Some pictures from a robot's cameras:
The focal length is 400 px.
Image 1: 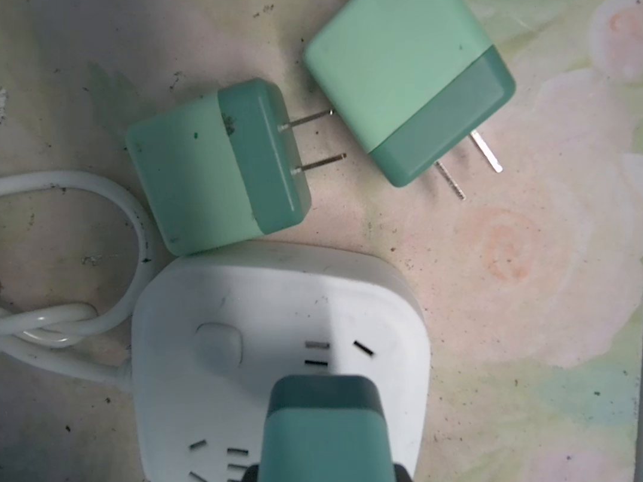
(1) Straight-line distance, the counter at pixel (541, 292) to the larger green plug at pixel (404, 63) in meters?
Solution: 0.094 metres
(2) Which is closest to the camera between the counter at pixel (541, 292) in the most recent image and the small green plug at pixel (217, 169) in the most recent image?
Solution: The small green plug
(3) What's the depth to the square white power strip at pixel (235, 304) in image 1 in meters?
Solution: 0.124 metres
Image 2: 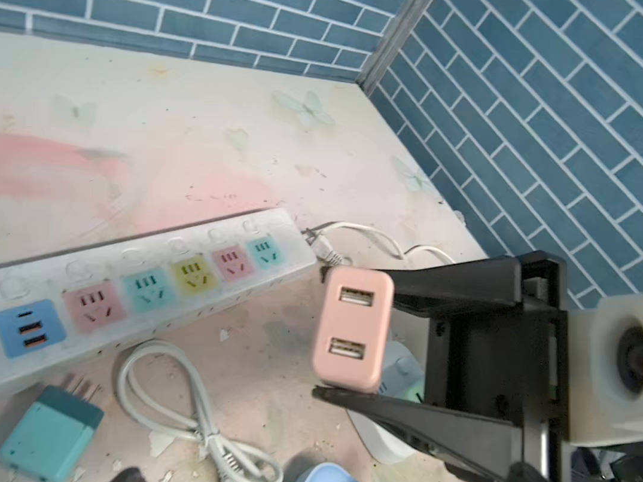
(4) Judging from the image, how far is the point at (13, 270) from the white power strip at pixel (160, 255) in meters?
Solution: 0.104 metres
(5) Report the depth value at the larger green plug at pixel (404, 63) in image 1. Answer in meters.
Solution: 0.105 metres
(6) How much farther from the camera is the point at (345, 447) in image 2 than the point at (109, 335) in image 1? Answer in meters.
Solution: 0.215 metres
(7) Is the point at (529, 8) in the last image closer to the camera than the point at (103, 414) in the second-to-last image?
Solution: No
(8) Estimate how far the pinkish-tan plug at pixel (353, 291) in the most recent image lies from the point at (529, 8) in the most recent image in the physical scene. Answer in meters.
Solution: 0.754 metres
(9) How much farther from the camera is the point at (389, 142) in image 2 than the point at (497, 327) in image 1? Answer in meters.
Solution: 0.640 metres
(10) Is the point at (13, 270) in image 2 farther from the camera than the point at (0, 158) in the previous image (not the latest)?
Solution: Yes
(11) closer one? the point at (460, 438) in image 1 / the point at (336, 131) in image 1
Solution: The point at (336, 131) in image 1
